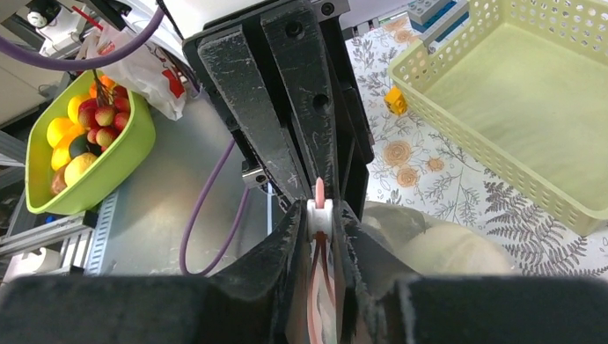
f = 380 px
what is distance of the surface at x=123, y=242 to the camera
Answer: about 0.681 meters
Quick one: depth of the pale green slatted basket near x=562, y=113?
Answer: about 0.436 meters
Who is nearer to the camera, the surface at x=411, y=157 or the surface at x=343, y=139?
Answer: the surface at x=343, y=139
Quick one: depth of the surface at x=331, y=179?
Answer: about 0.164 meters
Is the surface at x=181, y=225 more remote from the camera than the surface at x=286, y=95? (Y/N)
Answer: Y
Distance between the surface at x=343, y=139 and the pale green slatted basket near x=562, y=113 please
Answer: about 0.378 meters
